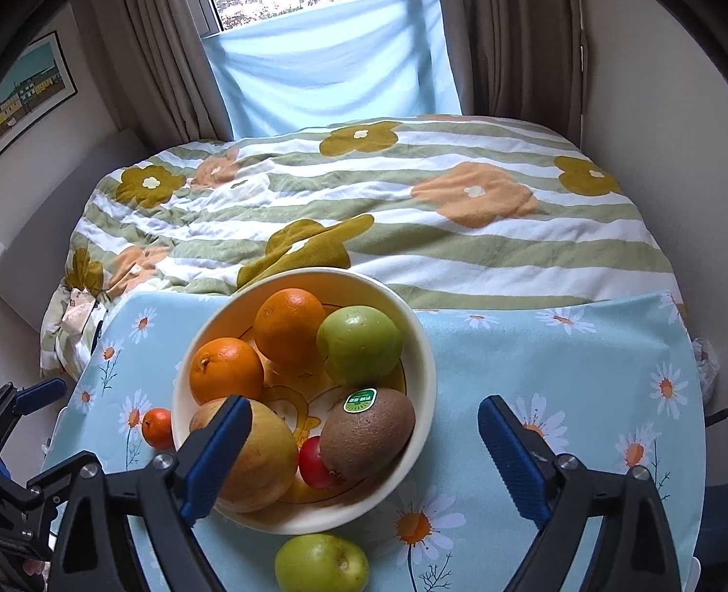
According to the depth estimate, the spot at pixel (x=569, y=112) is 82.3 cm from the camera.
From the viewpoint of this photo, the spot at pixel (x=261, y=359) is 23.4 cm away.
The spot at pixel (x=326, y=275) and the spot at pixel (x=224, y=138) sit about 151.5 cm from each other.
